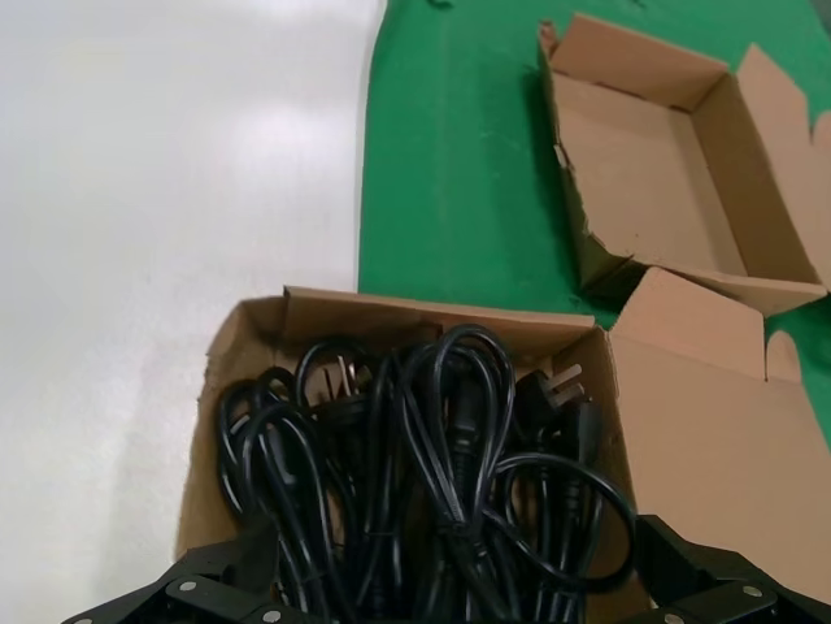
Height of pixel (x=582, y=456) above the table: 0.051 m
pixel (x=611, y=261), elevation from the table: 0.045 m
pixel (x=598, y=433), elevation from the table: 0.049 m
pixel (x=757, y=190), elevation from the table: 0.033 m
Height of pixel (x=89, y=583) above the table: 0.000 m
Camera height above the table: 0.283 m
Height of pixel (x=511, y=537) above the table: 0.040 m
